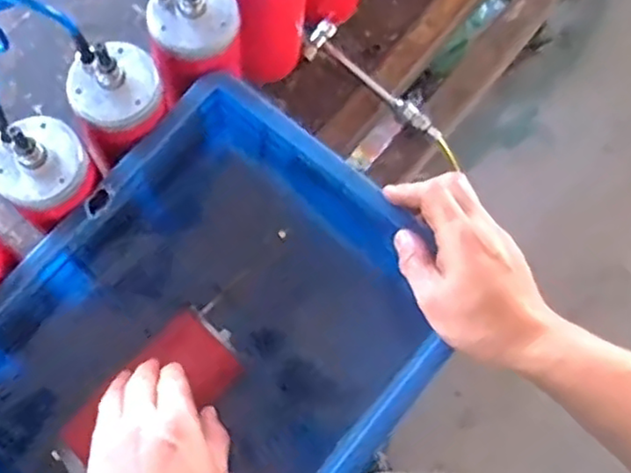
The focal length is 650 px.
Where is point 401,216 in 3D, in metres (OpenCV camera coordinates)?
(0.065, -0.014, 0.518)

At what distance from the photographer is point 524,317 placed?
449 millimetres

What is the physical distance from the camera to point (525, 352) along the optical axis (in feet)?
1.47

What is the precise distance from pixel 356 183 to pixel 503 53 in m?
0.32

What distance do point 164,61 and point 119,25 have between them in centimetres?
18.0

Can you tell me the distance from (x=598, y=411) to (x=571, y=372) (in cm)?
2.9

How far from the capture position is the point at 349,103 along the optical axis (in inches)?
28.23

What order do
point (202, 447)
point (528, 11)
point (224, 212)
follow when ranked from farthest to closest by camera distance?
point (528, 11)
point (224, 212)
point (202, 447)

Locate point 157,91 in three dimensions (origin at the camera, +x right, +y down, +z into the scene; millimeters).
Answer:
(-126, -115, 516)

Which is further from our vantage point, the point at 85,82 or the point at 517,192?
the point at 517,192

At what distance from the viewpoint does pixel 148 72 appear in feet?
1.69

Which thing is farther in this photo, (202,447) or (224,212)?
(224,212)

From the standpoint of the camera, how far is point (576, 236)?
4.970 ft

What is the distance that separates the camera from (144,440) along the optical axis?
387 millimetres

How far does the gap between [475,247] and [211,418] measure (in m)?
0.22

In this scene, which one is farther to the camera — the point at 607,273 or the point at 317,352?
the point at 607,273

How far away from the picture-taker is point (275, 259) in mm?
633

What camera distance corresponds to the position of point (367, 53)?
0.73 m

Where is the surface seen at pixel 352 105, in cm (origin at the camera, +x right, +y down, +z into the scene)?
(3.8, -13.9, 71.7)

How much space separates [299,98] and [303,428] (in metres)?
0.36

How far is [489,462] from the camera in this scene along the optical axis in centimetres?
137.8

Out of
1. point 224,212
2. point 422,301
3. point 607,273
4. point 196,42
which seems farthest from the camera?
point 607,273

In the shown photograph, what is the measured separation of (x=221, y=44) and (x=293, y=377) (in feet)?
1.05
